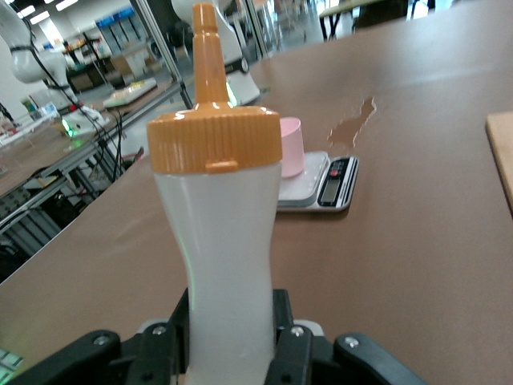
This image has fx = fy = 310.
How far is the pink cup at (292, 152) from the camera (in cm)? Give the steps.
Physical size: about 10.0 cm
Edge pixels: (291, 117), (293, 175)
Size in the image = sqrt((293 - 291)^2 + (175 - 117)^2) = 58 px
Depth = focal length * physical size / size in the image = 310 * 10.0 / 58 = 53.4 cm
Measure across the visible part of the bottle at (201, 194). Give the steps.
Physical size: about 4.1 cm
Edge pixels: (159, 194), (278, 194)
Size in the image = 278 - 159 = 119 px
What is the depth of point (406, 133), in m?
0.61
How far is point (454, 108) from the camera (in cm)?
62.6
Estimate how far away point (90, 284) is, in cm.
54.4
